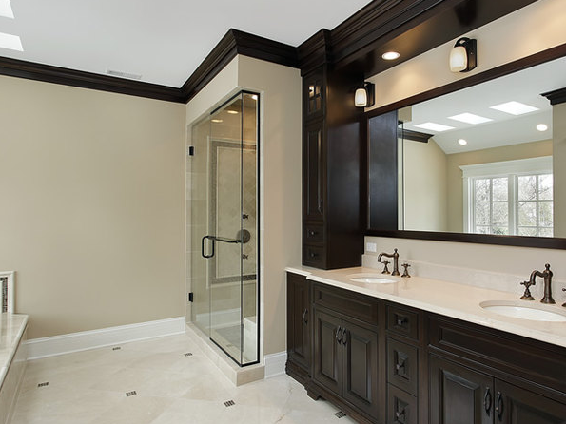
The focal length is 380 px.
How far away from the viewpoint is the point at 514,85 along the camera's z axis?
6.74 ft

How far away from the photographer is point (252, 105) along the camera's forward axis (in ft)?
10.5

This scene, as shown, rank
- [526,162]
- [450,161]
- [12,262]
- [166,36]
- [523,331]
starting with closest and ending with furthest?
[523,331], [526,162], [450,161], [166,36], [12,262]

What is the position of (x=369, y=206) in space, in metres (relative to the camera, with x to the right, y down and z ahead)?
(0.73, -0.04, 3.10)

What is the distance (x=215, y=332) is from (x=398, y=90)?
8.99 feet

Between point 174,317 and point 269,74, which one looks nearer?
point 269,74

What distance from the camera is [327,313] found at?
2603mm

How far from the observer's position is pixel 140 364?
11.5ft

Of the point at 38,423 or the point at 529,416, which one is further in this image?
the point at 38,423

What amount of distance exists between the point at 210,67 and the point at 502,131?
2.54 m

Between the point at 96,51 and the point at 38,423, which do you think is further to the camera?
the point at 96,51

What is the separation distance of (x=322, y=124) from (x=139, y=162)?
7.24ft

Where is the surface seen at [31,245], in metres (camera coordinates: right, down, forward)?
(-2.35, 0.32, 3.76)

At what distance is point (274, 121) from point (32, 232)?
255cm

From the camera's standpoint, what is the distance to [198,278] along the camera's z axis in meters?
4.21

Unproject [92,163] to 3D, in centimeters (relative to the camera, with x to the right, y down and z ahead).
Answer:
(-191, -49, 401)

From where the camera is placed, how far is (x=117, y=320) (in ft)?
13.4

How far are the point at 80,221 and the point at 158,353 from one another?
153cm

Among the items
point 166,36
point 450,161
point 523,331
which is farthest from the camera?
point 166,36

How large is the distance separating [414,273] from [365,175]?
0.94 meters

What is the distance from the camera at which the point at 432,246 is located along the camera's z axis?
2.54 meters

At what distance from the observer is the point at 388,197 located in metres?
2.96

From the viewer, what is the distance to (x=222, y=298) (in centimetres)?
364
